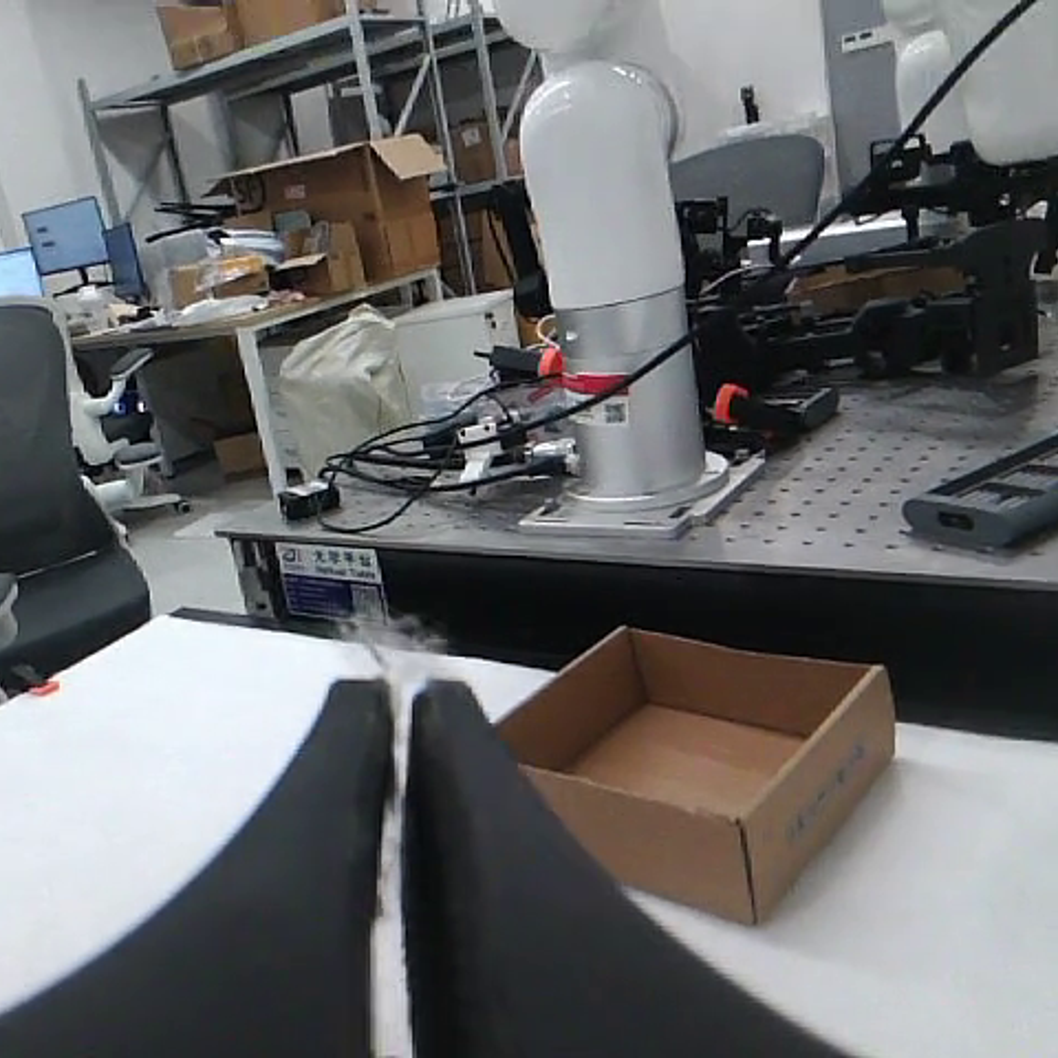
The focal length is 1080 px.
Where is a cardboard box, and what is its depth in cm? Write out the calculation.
Pixel: (325, 254)
Endpoints: (277, 271), (361, 252)
Size in the image = √((361 − 277)² + (271 − 252)²) = 86 px
Actual size ≈ 29.8 cm
Distance from the camera = focal length × actual size / size in the image = 1080 × 29.8 / 86 = 374.2 cm
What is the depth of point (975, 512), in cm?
64.3
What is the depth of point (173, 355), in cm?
431.6
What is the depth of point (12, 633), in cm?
158.4
